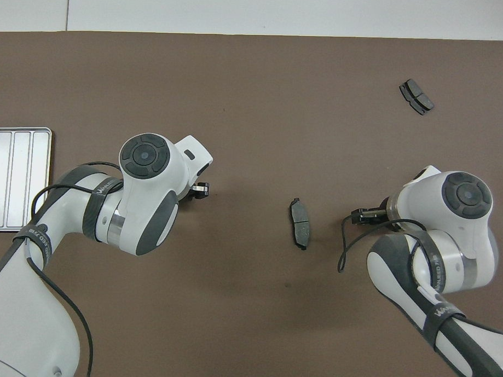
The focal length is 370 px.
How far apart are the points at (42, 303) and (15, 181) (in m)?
0.558
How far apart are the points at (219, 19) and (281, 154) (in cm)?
37.2
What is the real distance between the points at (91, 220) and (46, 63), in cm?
56.5
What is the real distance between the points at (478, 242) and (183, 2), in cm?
81.9
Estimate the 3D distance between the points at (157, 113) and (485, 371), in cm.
75.5
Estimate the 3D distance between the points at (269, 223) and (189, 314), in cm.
27.2
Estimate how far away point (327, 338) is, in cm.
83.3
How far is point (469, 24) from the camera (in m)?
0.938
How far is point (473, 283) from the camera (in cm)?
54.9
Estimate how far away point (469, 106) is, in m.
0.907
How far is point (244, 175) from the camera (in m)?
0.887
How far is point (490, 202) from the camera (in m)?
0.529
